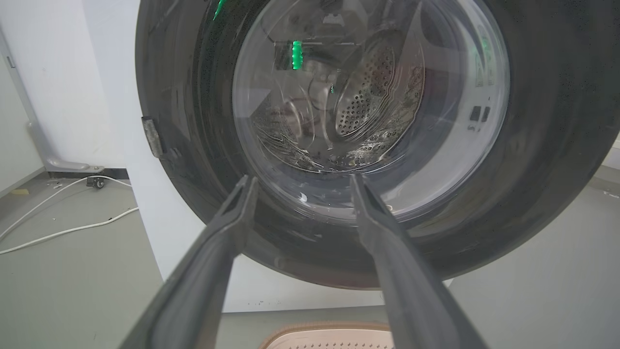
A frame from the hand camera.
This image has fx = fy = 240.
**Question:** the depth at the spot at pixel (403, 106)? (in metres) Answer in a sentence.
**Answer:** The range from the camera to the spot at pixel (403, 106) is 0.372 metres.

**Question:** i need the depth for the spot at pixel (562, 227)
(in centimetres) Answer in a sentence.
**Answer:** The camera is separated from the spot at pixel (562, 227) by 86.8 centimetres.

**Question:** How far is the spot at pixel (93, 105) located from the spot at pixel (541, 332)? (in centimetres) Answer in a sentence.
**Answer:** The spot at pixel (93, 105) and the spot at pixel (541, 332) sit about 149.2 centimetres from each other.

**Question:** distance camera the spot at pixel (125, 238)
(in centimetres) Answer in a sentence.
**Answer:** From where the picture was taken, the spot at pixel (125, 238) is about 70.3 centimetres away.

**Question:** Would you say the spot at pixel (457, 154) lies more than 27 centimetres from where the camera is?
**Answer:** yep

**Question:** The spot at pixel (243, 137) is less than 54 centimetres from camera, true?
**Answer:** yep

